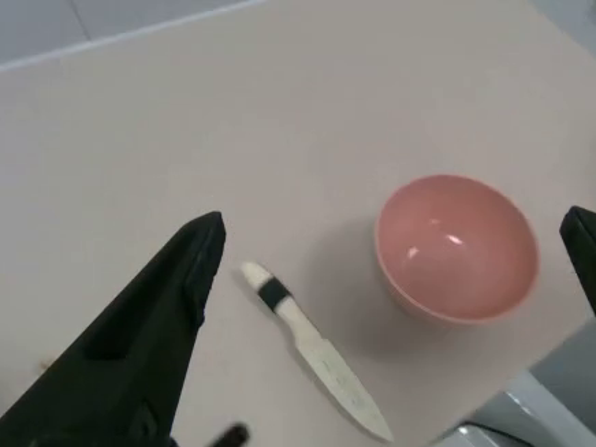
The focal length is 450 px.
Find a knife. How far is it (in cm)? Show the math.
Pixel: (334, 373)
Opposite edges: (251, 262), (384, 439)
Size in the image = √((384 - 251)² + (439 - 262)²) = 221 px
True size ≈ 20.1 cm
Depth = focal length × true size / size in the image = 450 × 20.1 / 221 = 40.9 cm
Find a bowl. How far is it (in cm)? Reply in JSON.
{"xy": [455, 241], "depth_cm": 45.9}
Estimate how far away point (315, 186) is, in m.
0.498
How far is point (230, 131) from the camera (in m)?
0.527
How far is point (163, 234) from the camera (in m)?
0.452
